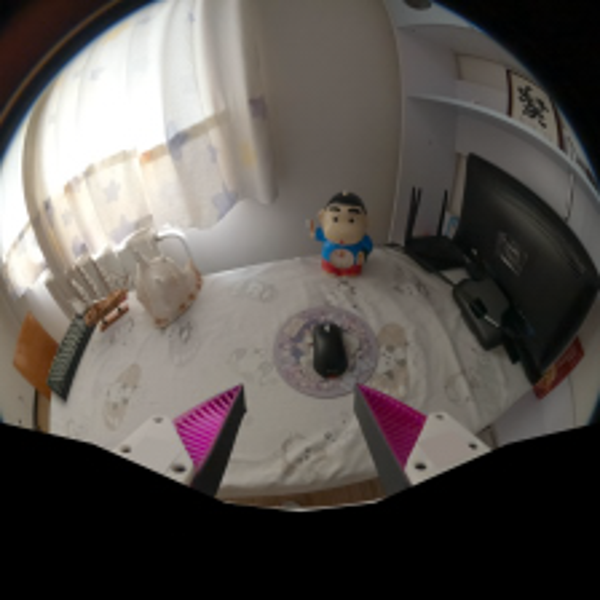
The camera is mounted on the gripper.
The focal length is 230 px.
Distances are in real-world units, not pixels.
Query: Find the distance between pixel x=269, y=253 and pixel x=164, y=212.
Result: The 3D distance between pixel x=269, y=253 and pixel x=164, y=212 comes to 45.0 cm.
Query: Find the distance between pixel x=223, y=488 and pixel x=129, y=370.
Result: The 3D distance between pixel x=223, y=488 and pixel x=129, y=370 comes to 36.5 cm.
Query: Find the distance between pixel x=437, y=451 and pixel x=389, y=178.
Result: The 3D distance between pixel x=437, y=451 and pixel x=389, y=178 comes to 91.3 cm.
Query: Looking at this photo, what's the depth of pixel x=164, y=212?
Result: Looking through the camera, pixel x=164, y=212 is about 64.1 cm away.
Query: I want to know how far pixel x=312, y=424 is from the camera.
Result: Pixel x=312, y=424 lies at roughly 38.3 cm from the camera.
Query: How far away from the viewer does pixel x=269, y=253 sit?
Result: Pixel x=269, y=253 has a depth from the camera of 94.3 cm.
